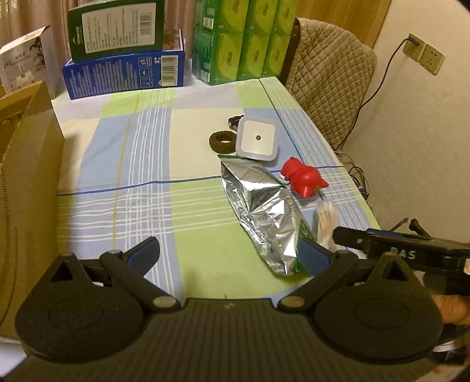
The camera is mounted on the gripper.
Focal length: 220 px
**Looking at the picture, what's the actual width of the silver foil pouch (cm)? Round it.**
7 cm or so.

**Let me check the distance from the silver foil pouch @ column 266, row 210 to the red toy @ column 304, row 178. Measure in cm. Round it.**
Looks like 8 cm.

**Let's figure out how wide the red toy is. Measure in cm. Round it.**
Probably around 4 cm.

